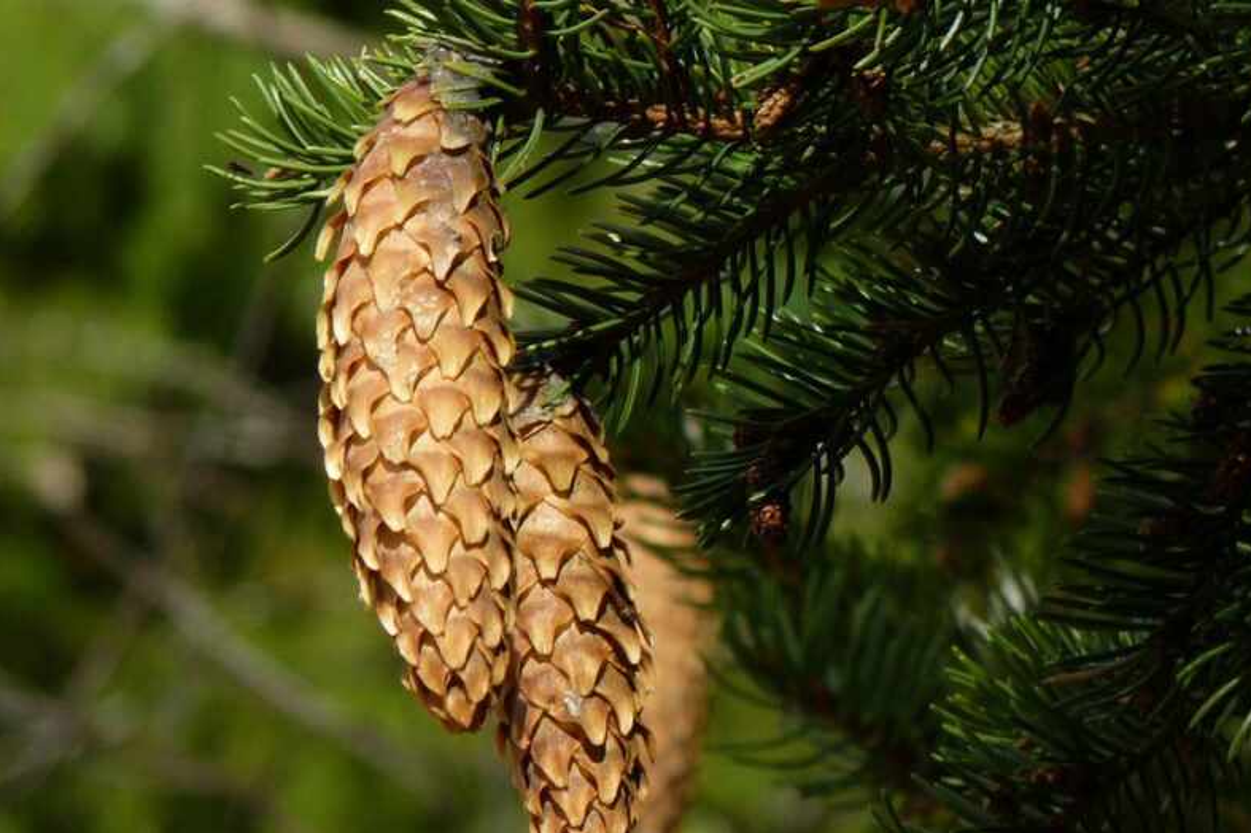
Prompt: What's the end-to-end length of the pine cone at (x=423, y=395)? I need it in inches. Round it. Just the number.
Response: 5

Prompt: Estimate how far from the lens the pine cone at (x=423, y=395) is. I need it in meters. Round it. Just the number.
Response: 0.61

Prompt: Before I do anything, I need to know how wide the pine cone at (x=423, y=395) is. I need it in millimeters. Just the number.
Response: 34

